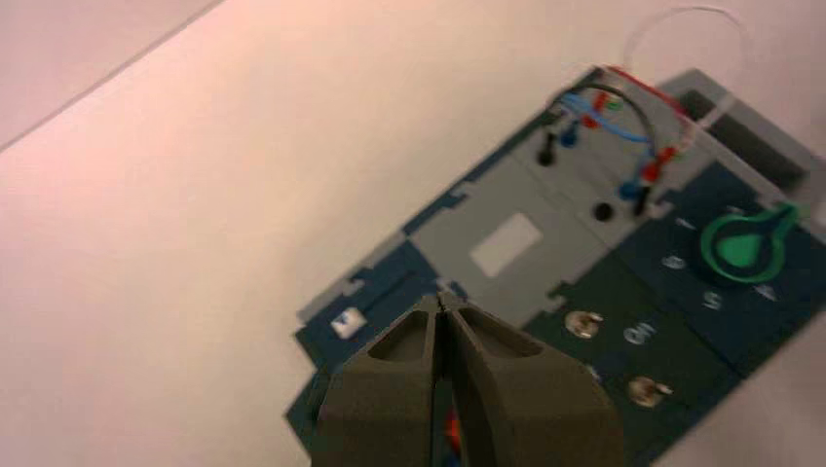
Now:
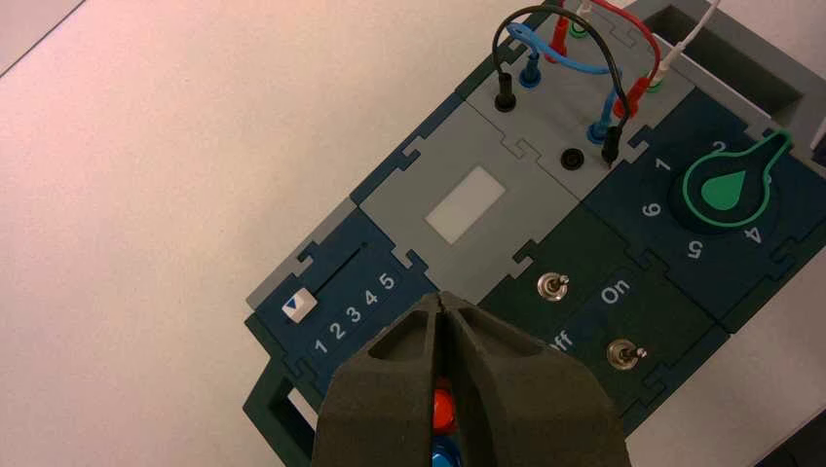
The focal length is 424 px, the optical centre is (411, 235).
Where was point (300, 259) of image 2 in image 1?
[352, 281]
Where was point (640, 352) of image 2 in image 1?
[659, 388]
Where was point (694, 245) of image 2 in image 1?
[711, 297]
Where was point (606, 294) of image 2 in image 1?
[630, 334]
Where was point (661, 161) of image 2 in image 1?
[683, 220]
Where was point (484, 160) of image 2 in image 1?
[525, 207]
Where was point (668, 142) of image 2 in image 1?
[690, 204]
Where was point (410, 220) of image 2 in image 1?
[455, 254]
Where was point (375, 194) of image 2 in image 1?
[425, 228]
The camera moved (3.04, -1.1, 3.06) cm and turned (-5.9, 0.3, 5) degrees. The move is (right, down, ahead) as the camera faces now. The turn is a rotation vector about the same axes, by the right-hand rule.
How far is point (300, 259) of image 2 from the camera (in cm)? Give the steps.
In image 1: (352, 281)
Lens distortion: small
With the camera's turn undone = (352, 281) rotated by (5.9, -0.3, -5) degrees = (352, 242)
Disparity in x = 352 - 300 = 52 px
Pixels from centre = 352 - 411 = -59 px
Depth = (focal length * move right - pixels from centre * move ahead) / disparity = (424 * 3.04 - (-59) * 3.06) / 52 = (1288.96 - (-180.54)) / 52 = 1469.5 / 52 = 28.3 cm
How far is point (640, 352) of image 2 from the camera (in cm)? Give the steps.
In image 1: (659, 388)
Lens distortion: small
With the camera's turn undone = (659, 388) rotated by (5.9, -0.3, -5) degrees = (659, 319)
Disparity in y = 319 - 352 = -33 px
Pixels from centre = 319 - 235 = 84 px
Depth = (focal length * move down - pixels from centre * move ahead) / disparity = (424 * (-1.1) - 84 * 3.06) / (-33) = (-466.4 - 257.04) / (-33) = -723.44 / (-33) = 21.9 cm
